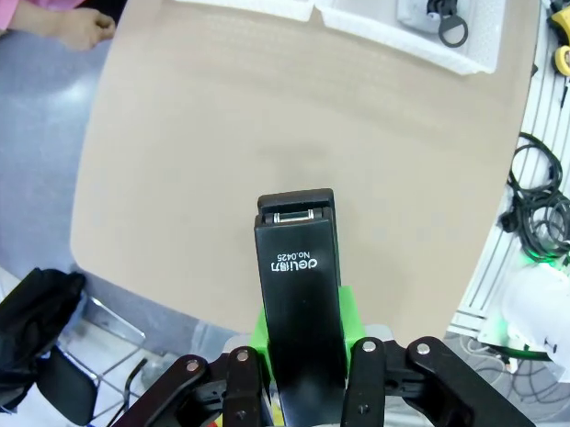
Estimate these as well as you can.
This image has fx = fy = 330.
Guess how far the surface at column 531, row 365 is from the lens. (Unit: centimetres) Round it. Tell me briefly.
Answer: 126 cm.
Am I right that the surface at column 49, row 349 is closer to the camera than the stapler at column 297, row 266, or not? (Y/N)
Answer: N
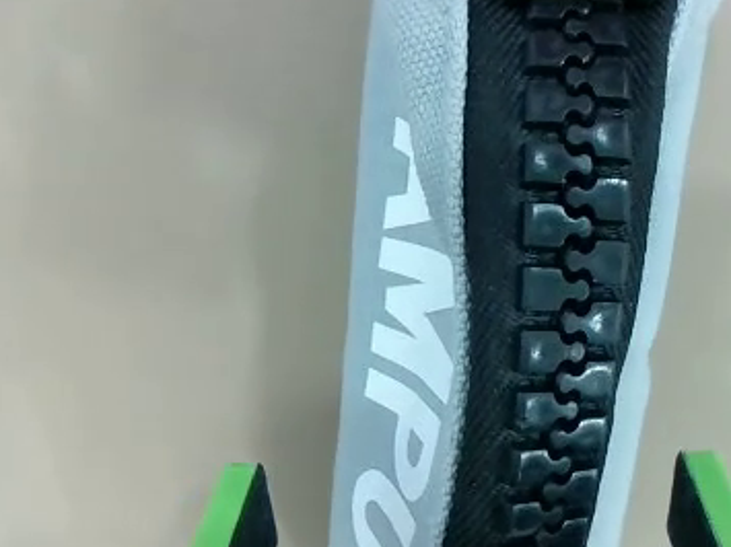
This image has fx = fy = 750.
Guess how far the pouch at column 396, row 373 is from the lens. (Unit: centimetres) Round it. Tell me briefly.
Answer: 17 cm.
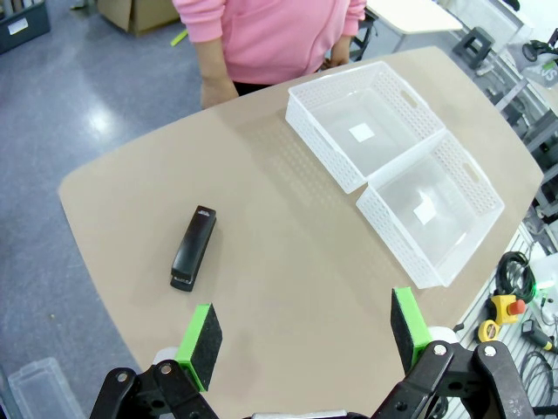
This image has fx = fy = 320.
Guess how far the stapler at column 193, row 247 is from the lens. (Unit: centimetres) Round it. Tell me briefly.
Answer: 40 cm.
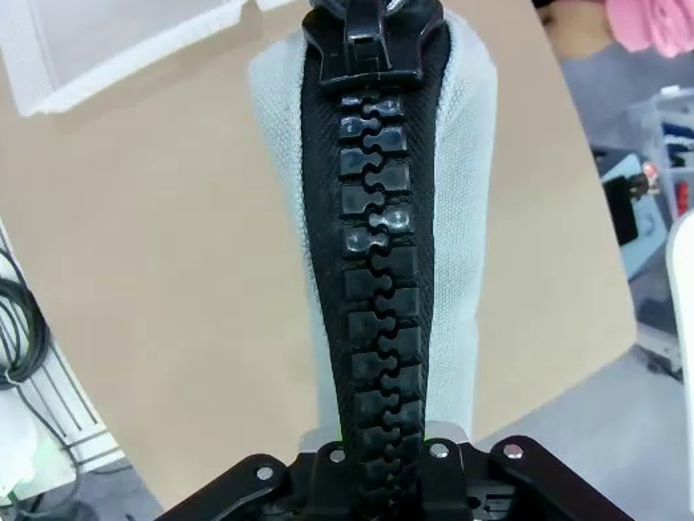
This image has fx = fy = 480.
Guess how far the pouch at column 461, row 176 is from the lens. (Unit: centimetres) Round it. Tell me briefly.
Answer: 11 cm.
